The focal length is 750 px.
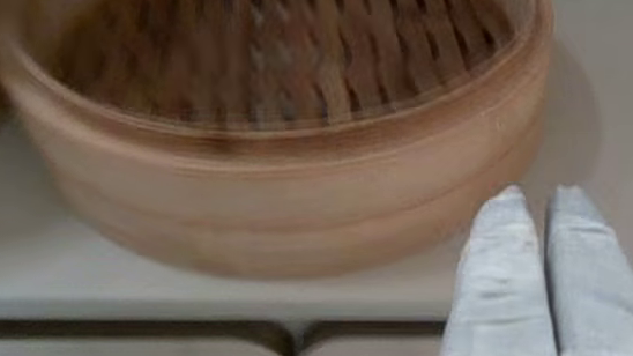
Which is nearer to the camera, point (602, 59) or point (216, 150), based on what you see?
point (216, 150)

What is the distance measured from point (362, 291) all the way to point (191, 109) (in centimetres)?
12.7

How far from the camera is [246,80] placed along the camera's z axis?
1.313 ft

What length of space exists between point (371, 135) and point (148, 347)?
0.150m

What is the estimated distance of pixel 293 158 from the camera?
29.8 centimetres

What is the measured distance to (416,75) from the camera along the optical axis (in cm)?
39.0

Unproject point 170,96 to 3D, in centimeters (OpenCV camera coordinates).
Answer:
(-7.0, -4.0, 39.4)

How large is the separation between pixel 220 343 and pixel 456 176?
0.133 metres

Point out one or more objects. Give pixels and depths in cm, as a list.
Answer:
- low basket (275, 79): 39.9 cm

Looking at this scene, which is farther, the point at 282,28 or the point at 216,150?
the point at 282,28

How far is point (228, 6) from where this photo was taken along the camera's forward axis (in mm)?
460

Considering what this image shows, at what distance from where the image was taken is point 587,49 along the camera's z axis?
0.454m

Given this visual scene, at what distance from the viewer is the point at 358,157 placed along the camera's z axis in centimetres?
29.8

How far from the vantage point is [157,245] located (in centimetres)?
34.3

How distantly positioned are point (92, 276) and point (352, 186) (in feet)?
0.421

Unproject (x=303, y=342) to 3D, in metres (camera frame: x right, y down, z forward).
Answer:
(-0.005, 0.077, 0.352)

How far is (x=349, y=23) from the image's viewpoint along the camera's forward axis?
43.7cm
